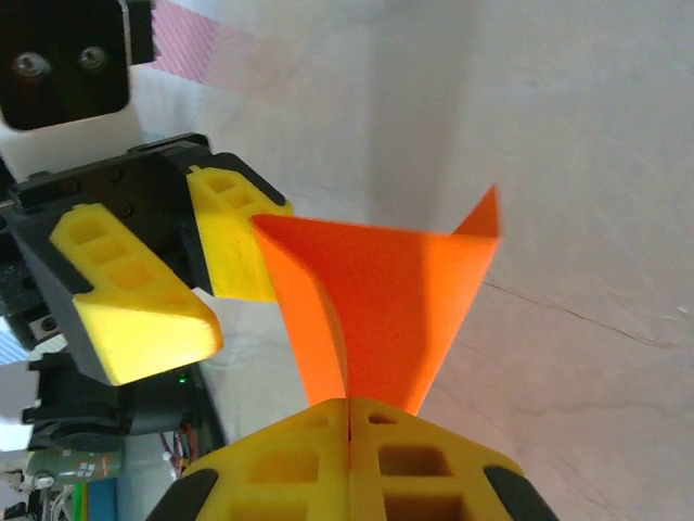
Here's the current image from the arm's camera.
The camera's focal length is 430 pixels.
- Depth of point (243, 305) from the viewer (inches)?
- 15.1 inches
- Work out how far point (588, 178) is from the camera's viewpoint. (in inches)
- 5.8 inches
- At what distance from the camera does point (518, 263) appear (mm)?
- 165 millimeters
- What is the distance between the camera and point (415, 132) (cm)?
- 21.9 centimeters
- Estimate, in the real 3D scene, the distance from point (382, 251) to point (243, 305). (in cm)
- 28.2 centimeters
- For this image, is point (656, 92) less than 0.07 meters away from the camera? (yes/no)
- no
